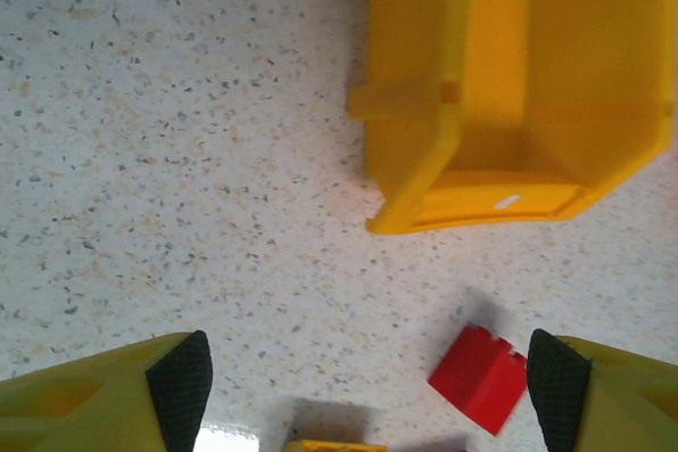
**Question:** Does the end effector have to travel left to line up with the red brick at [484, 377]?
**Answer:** No

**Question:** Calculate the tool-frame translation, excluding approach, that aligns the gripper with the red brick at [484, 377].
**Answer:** The alignment correction needed for the red brick at [484, 377] in the gripper frame is 2 inches right and 4 inches down.

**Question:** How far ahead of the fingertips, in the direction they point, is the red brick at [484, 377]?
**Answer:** Projected onto the approach axis, the distance from the fingertips to the red brick at [484, 377] comes to 4 inches.

